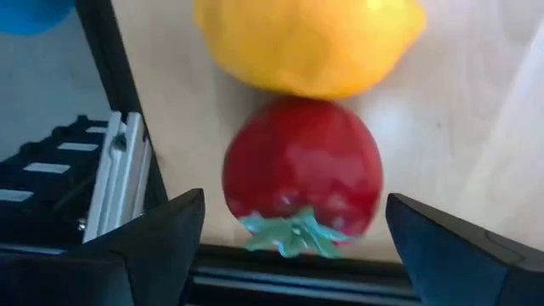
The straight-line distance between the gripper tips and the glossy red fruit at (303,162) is 22 mm.
